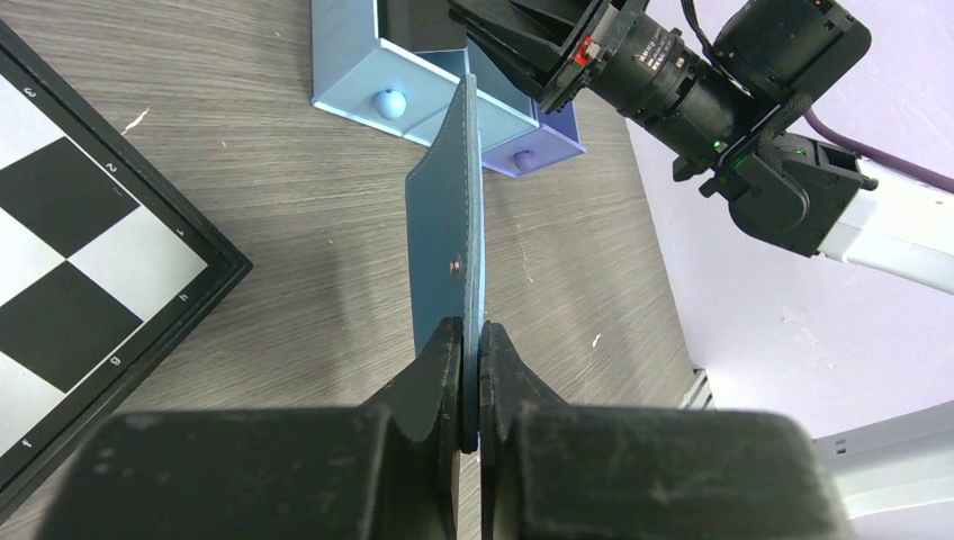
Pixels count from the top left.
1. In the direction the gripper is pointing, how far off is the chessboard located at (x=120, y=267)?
approximately 4.4 centimetres
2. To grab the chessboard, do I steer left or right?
left
